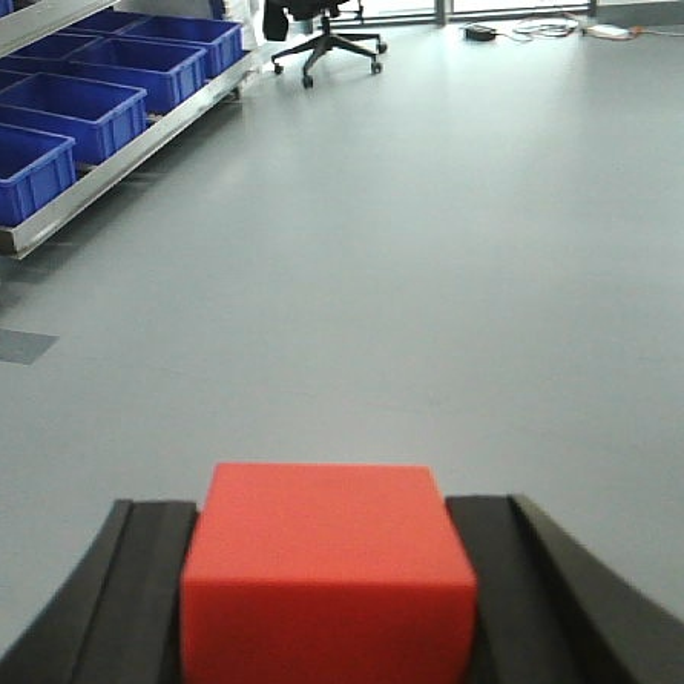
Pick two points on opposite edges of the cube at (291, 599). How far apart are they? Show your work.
Actual span ~ 3.5 cm
Edges: (181, 599), (474, 599)
Span in the image = 474 - 181 = 293 px
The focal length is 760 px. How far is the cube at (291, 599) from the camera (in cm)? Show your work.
Depth = focal length * actual span / span in the image = 760 * 3.5 / 293 = 9.1 cm
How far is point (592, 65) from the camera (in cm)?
331.1
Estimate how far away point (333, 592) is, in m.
0.09
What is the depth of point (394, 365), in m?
1.80
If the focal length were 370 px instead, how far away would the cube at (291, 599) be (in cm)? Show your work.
Depth = focal length * actual span / span in the image = 370 * 3.5 / 293 = 4.4 cm
